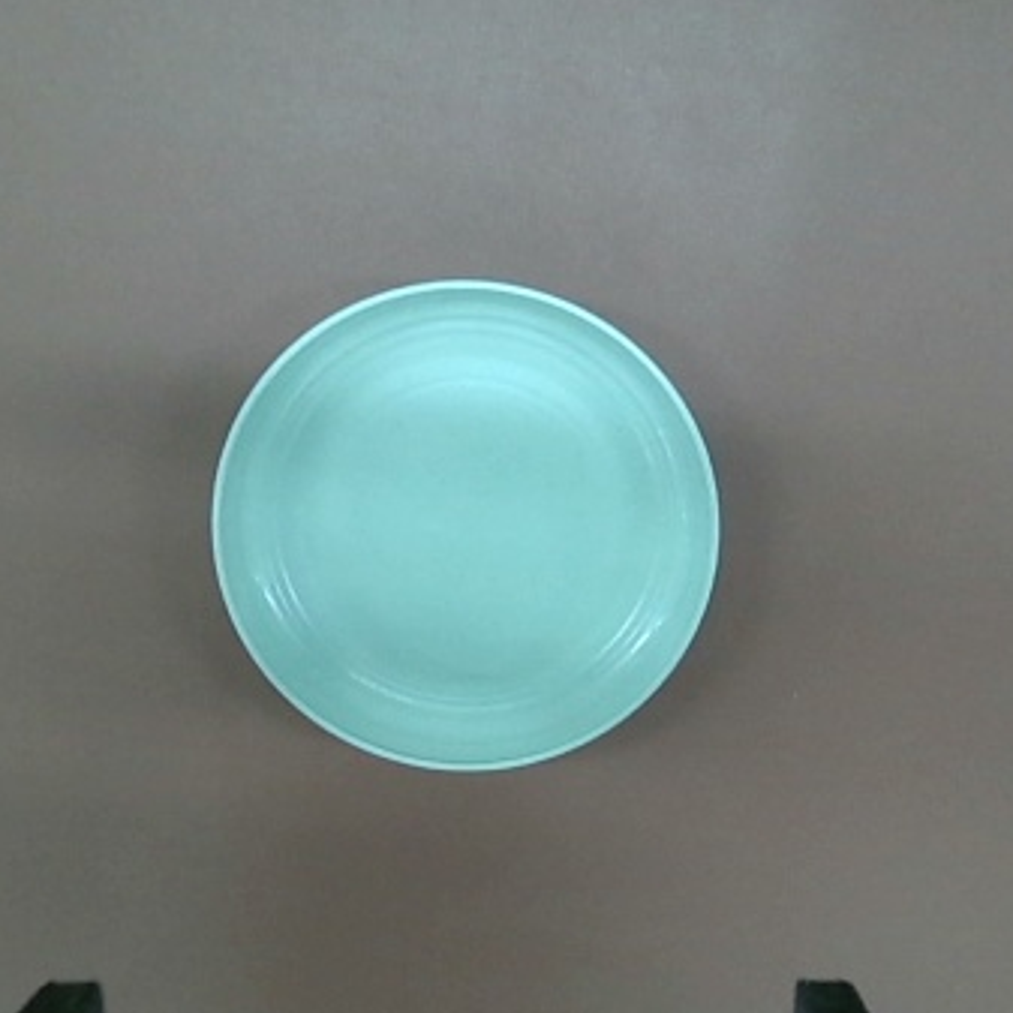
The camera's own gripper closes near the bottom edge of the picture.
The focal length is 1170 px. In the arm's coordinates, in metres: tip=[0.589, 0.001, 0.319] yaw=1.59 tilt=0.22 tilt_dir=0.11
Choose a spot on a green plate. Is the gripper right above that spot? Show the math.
Green plate: pixel (467, 509)
Going straight down, the gripper lands at: (482, 478)
Error right in the image ~ -0.006 m
Error up in the image ~ -0.012 m
Image right, in the arm's axes = (cos(yaw), sin(yaw)) = (cos(1.59), sin(1.59)) = (-0.019, 1.000)
Image up, in the arm's axes = (-sin(yaw), cos(yaw)) = (-1.000, -0.019)
Move = error right * image right + error up * image up = -0.006 * (-0.019, 1.000) + (-0.012) * (-1.000, -0.019) = (0.012, -0.006) m
Target = tip + move = (0.589, 0.001) + (0.012, -0.006) = (0.601, -0.005) m
Distance to move = sqrt(0.012**2 + (-0.006)**2) = 0.013 m
Lined up (within 0.02 m)? 0.013 < 0.02, so yes
